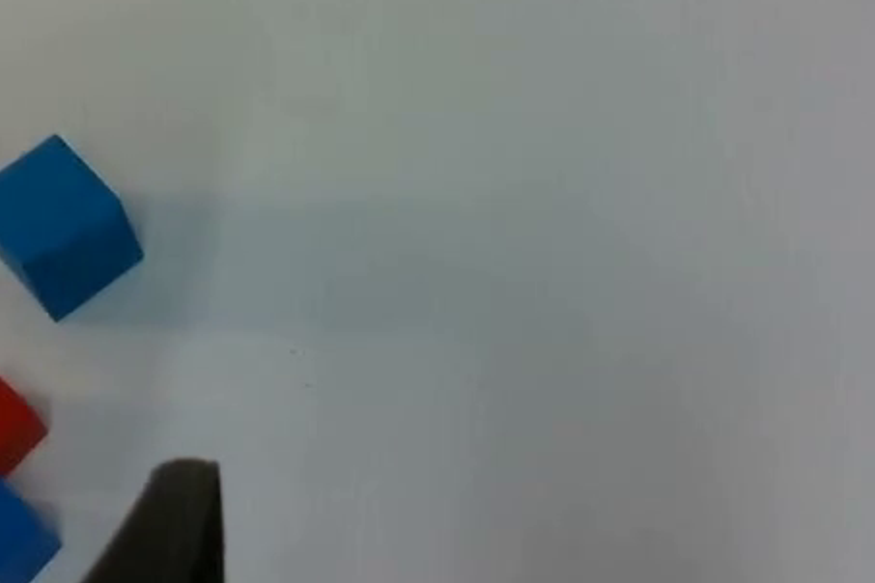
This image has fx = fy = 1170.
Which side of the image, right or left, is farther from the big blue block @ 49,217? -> right
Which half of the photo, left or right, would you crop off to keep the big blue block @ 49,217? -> right
